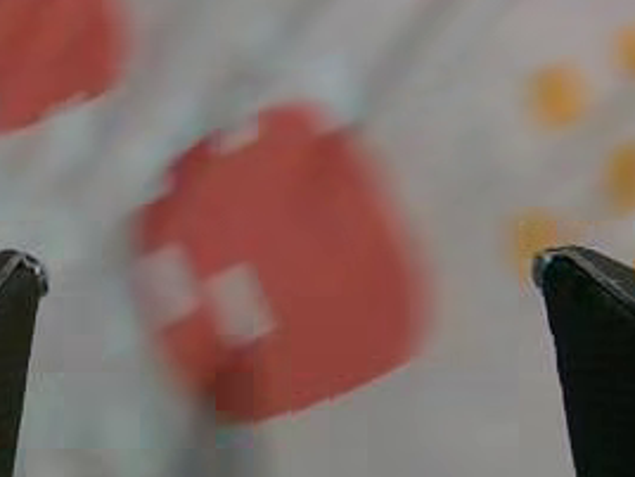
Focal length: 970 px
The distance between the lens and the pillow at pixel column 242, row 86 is nine inches.
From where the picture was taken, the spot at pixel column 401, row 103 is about nine inches away.
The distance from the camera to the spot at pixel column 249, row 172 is nine inches.
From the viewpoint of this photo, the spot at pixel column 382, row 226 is nine inches away.
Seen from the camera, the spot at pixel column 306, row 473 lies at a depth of nine inches.
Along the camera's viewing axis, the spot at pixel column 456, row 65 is nine inches out.
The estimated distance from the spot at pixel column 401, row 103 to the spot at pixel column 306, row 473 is three inches.
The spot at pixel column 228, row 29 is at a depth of nine inches.
